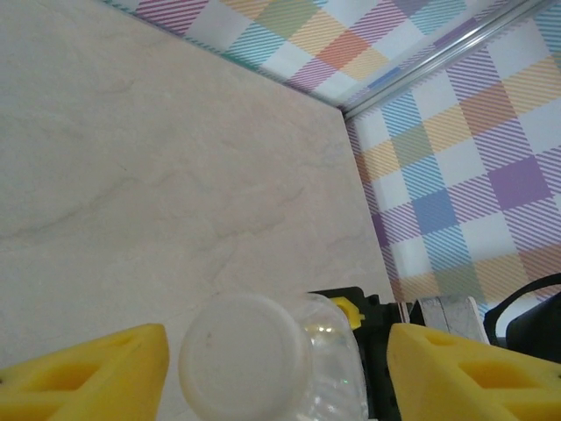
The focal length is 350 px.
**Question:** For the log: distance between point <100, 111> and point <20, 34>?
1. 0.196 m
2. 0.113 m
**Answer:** 2

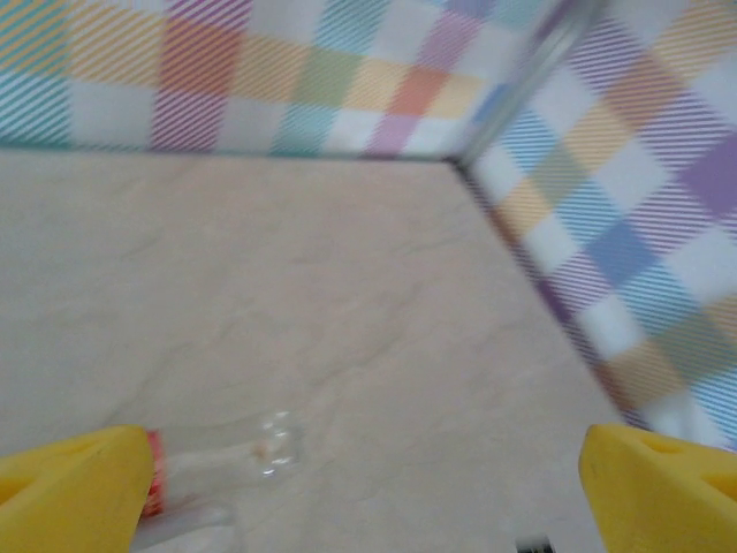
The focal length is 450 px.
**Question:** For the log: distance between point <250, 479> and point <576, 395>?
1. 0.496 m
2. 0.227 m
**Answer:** 1

